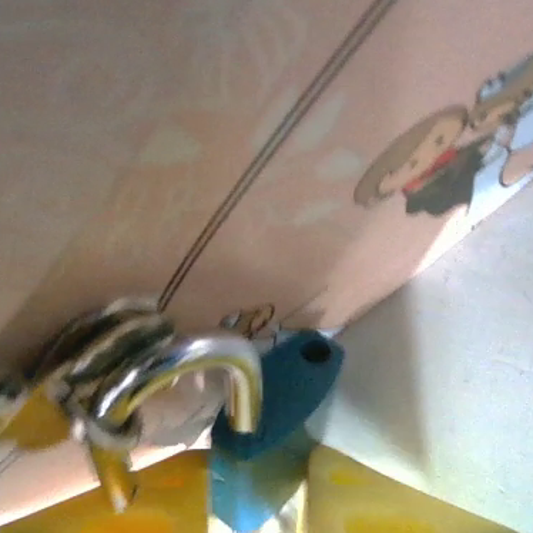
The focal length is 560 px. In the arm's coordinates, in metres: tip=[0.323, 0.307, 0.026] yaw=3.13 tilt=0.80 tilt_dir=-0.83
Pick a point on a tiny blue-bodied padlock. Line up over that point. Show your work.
Tiny blue-bodied padlock: at (280, 391)
Spot straight below the gripper: (257, 479)
Error right in the picture ≈ 0.010 m
Error up in the picture ≈ 0.016 m
Picture right, in the arm's axes = (cos(yaw), sin(yaw)) = (cos(3.13), sin(3.13)) = (-1.000, 0.012)
Picture up, in the arm's axes = (-sin(yaw), cos(yaw)) = (-0.012, -1.000)
Move = error right · picture right + error up · picture up = 0.010 · (-1.000, 0.012) + 0.016 · (-0.012, -1.000) = (-0.010, -0.016) m
Target = tip + move = (0.323, 0.307) + (-0.010, -0.016) = (0.313, 0.291) m
Length of the move = √((-0.010)² + (-0.016)²) = 0.019 m
Already lined up (within 0.02 m)? 0.019 < 0.02, so yes
